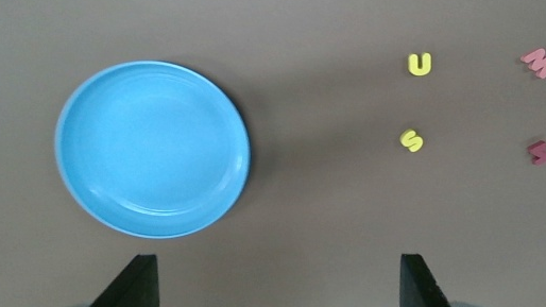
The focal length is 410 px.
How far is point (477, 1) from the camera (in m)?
0.44
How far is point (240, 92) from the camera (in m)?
0.45
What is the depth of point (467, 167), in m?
0.49
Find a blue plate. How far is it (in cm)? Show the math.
Location: (152, 139)
Opposite edges: (55, 149), (249, 149)
Span in pixels = 249 - 55 = 194 px
Real span ≈ 19.8 cm
Distance = focal length * real span / span in pixels = 410 * 19.8 / 194 = 41.8 cm
